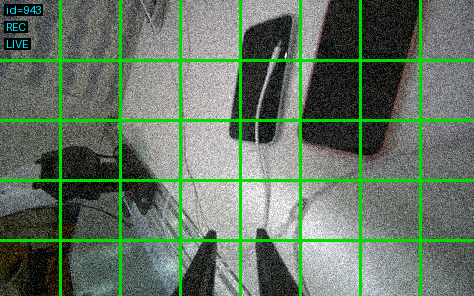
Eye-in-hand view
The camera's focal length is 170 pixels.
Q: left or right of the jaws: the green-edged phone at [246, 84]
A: right
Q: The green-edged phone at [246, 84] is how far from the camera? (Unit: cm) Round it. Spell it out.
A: twenty-three centimetres
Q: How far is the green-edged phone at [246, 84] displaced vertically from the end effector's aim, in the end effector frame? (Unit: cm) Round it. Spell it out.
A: six centimetres up
